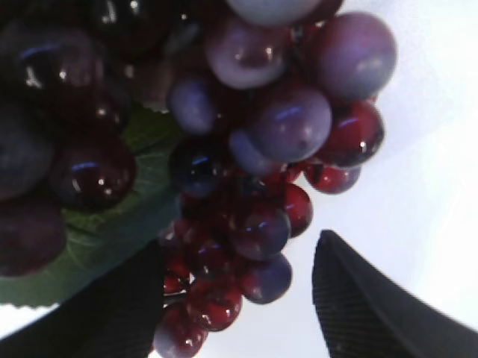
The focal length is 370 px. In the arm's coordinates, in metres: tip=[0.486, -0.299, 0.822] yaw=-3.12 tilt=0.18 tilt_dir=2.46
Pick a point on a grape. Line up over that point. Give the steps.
Grape: at (246, 149)
Spot straight below the gripper: (237, 241)
Offset right in the image ≈ 0.002 m
Offset up in the image ≈ 0.037 m
Image right, in the arm's axes = (cos(yaw), sin(yaw)) = (cos(-3.12), sin(-3.12)) = (-1.000, -0.022)
Image up, in the arm's axes = (-sin(yaw), cos(yaw)) = (0.022, -1.000)
Move = offset right × image right + offset up × image up = 0.002 × (-1.000, -0.022) + 0.037 × (0.022, -1.000) = (-0.001, -0.037) m
Goal = tip + move = (0.486, -0.299) + (-0.001, -0.037) = (0.485, -0.336) m
Distance to move = √((-0.001)² + (-0.037)²) = 0.037 m
Lined up before the move (within 0.02 m)? 0.037 ≥ 0.02, so no
